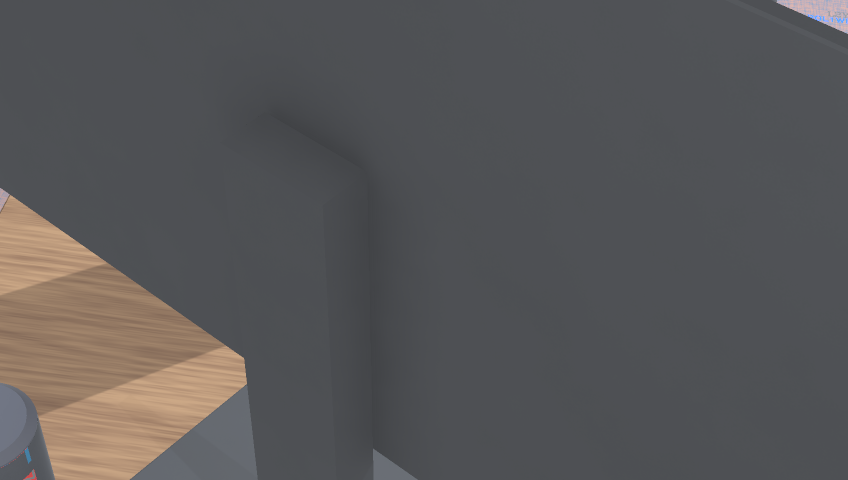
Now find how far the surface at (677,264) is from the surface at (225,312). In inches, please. 11.7 inches
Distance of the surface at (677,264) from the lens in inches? 18.8 inches
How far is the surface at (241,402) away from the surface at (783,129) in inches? 18.8 inches
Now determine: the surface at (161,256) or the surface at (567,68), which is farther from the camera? The surface at (161,256)
